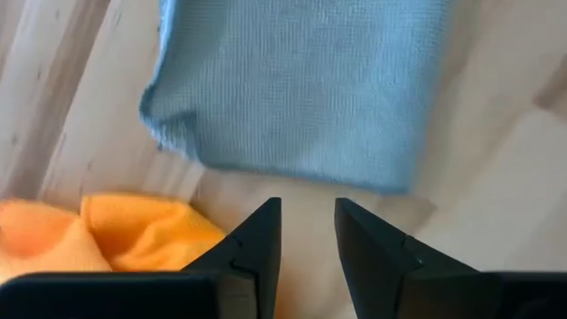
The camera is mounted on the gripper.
Work out how far the spot at (329, 267) is from the spot at (375, 46).
1. 10.4 inches
2. 4.9 inches
Answer:
2
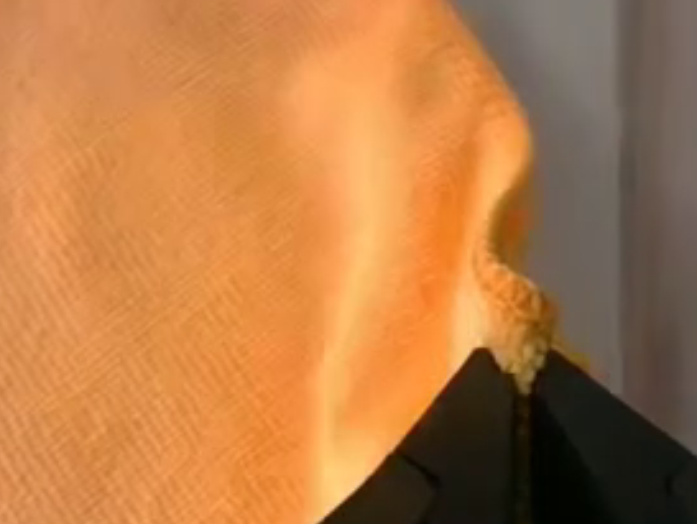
Work out how far the spot at (287, 6) is from the spot at (542, 67).
1. 2.1 inches
2. 8.2 inches
3. 4.1 inches
4. 16.3 inches
Answer:
1
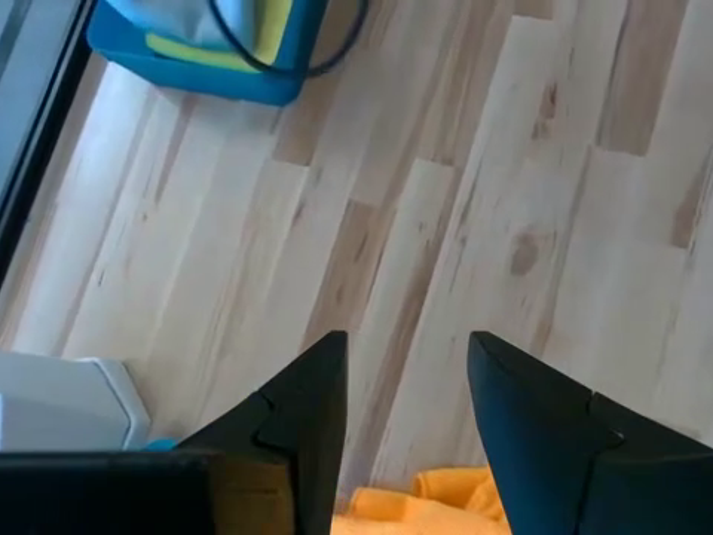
Work out how far the spot at (2, 403) is from the spot at (48, 171).
1. 4.7 inches
2. 7.2 inches
3. 11.1 inches
Answer:
3
